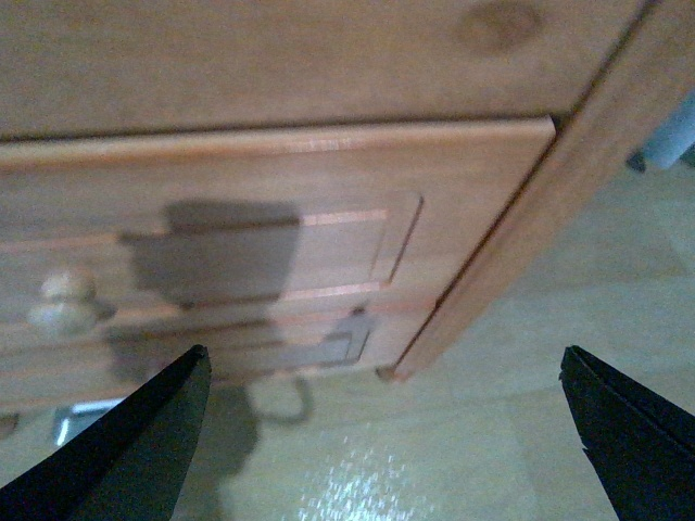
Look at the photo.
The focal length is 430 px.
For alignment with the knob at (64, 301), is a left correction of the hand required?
yes
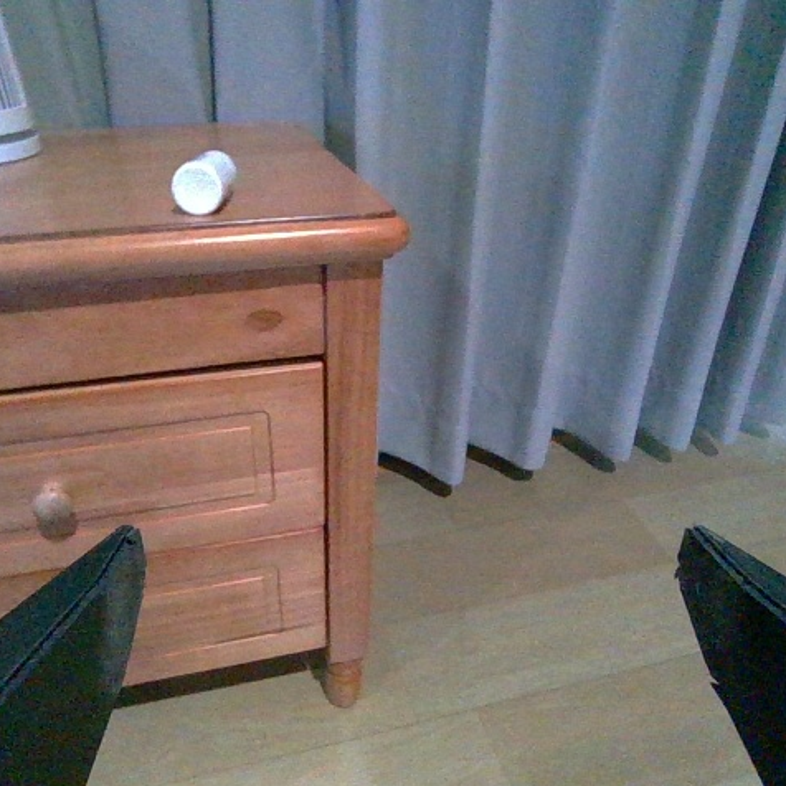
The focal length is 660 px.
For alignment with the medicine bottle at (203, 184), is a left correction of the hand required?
yes
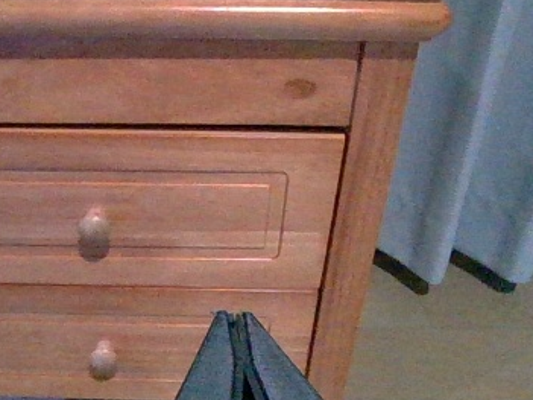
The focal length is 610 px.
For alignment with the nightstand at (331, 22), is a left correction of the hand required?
no
